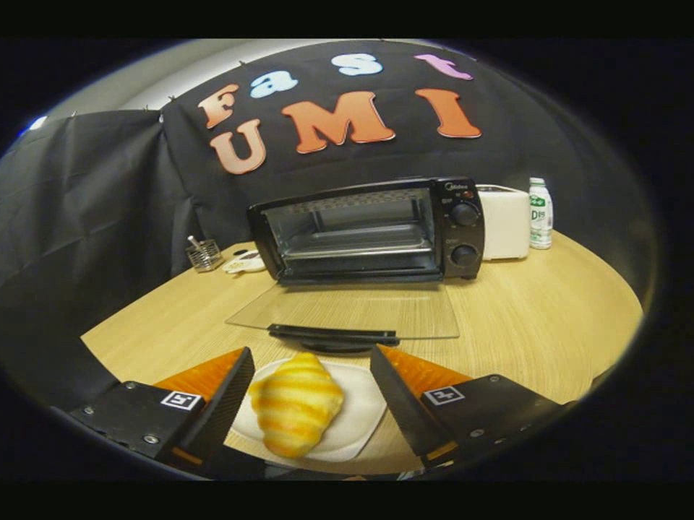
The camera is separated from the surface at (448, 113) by 61.7 centimetres.
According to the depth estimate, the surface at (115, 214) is 66.7 centimetres from the camera.
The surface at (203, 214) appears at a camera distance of 110.4 centimetres.
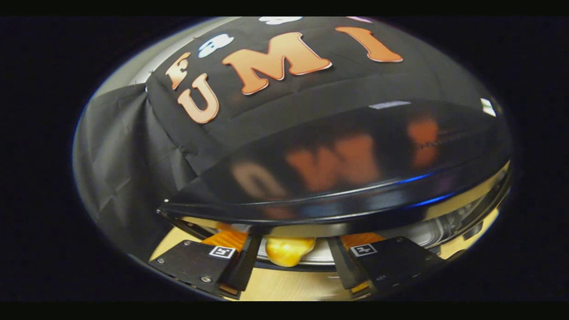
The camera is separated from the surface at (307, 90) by 51.5 centimetres.
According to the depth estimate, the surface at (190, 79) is 59.4 centimetres from the camera.
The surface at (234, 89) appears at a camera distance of 58.4 centimetres.
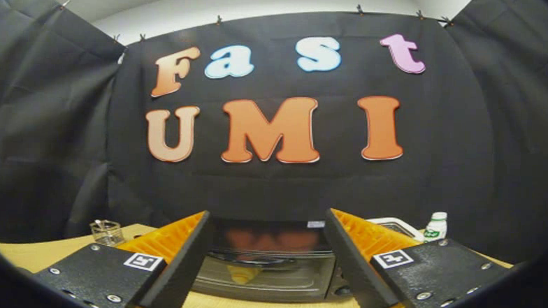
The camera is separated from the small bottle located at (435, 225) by 46.1 centimetres.
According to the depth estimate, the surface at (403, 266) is 7.0 centimetres from the camera.
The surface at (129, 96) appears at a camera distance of 102.3 centimetres.
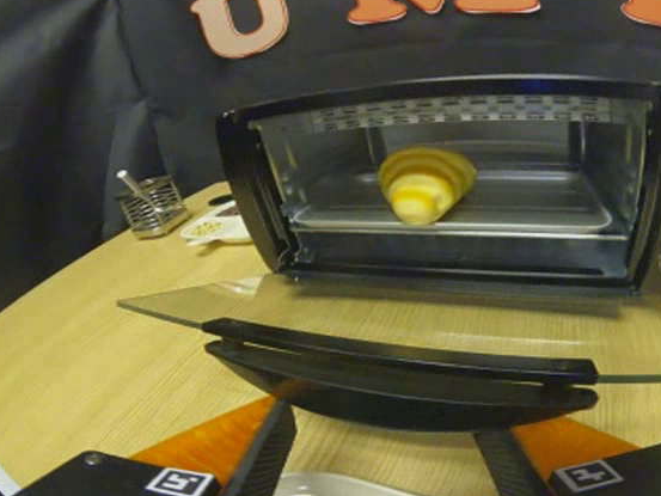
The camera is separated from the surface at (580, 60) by 52.5 centimetres.
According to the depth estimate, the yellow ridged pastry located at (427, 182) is 26.7 centimetres from the camera.
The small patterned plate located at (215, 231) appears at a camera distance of 51.2 centimetres.
